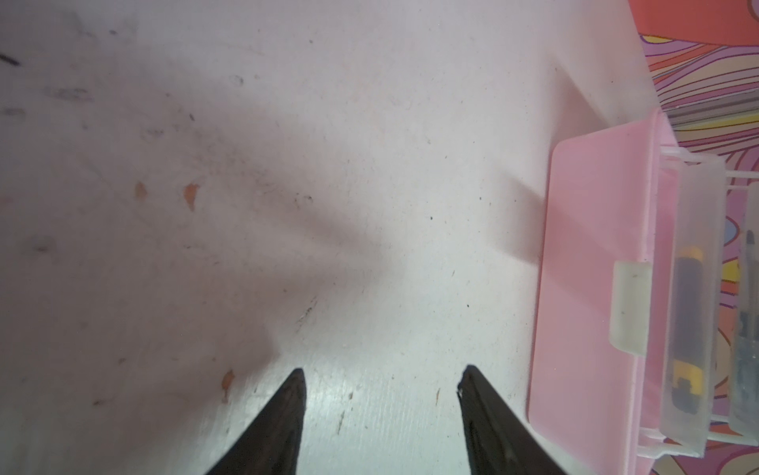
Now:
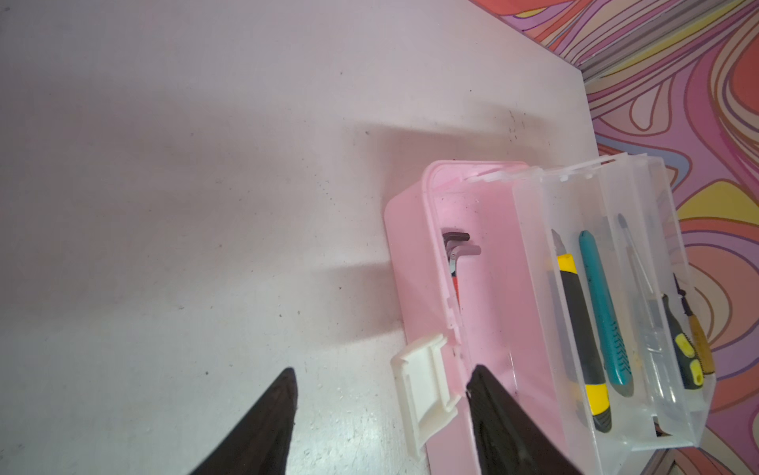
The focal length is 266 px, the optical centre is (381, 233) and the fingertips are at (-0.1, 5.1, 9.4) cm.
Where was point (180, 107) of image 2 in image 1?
out of view
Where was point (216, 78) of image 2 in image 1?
out of view
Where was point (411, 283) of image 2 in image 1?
[578, 222]
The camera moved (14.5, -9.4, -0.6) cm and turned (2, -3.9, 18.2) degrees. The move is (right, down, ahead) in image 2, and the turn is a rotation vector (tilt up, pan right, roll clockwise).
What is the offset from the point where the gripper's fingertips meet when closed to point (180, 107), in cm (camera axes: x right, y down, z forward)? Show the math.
Match in image 1: out of view, so can't triangulate
Depth by eye ≈ 17.8 cm
Right of the camera ≈ -13.6 cm
Down from the camera ≈ -7.9 cm
Offset = (right, down, depth) - fingertips = (-13.6, -7.9, 17.8) - (-0.1, 5.1, 9.4) = (-13.5, -13.0, 8.4) cm
Would closing now pinch that exact spot? no
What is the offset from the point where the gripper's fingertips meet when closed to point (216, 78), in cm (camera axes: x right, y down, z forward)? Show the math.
Match in image 1: out of view, so can't triangulate
Depth by eye ≈ 19.2 cm
Right of the camera ≈ -12.0 cm
Down from the camera ≈ -10.5 cm
Offset = (right, down, depth) - fingertips = (-12.0, -10.5, 19.2) - (-0.1, 5.1, 9.4) = (-11.9, -15.6, 9.8) cm
Would closing now pinch that exact spot? no
